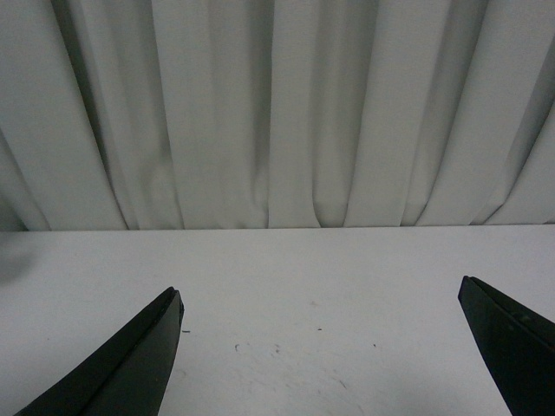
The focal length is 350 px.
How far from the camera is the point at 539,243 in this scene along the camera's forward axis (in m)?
0.552

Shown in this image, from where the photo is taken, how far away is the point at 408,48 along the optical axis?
405mm

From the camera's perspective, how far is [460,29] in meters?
0.416

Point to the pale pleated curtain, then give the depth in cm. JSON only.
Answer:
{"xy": [286, 113], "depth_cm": 45.2}

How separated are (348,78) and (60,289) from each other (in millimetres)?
480

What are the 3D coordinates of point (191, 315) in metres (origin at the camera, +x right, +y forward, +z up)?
(-0.107, 0.425, -0.128)

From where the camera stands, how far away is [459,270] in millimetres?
495

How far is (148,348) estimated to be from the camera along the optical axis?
8.0 centimetres

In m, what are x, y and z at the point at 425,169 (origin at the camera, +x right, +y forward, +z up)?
(0.224, 0.523, 0.065)

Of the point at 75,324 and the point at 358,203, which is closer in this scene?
the point at 75,324

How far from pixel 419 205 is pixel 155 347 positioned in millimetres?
552

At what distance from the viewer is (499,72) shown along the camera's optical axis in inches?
16.48

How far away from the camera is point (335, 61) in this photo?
17.13 inches

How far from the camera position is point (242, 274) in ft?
1.612

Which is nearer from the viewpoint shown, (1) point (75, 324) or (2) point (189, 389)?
(2) point (189, 389)

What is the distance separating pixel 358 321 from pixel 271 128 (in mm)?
271

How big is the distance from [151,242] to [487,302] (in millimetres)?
536
